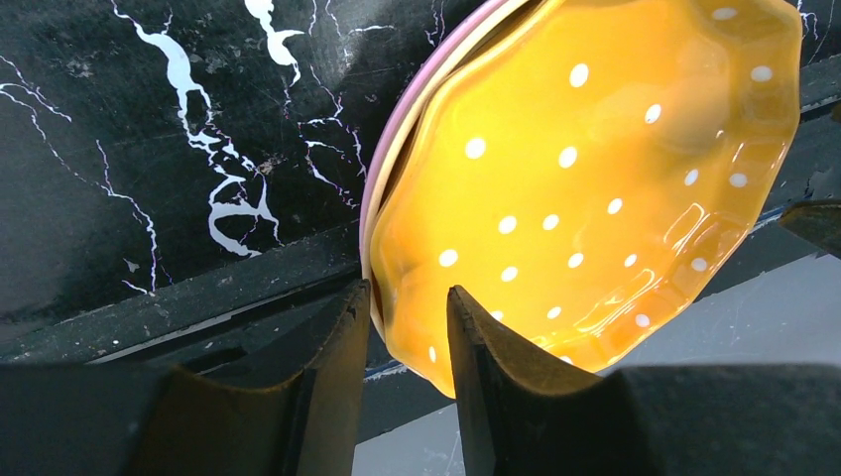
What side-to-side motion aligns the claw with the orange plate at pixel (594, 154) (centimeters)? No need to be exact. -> 7 right
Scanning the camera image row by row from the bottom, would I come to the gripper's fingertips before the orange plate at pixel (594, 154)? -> yes
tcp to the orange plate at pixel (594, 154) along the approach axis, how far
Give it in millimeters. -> 54
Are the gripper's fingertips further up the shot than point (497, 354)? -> yes
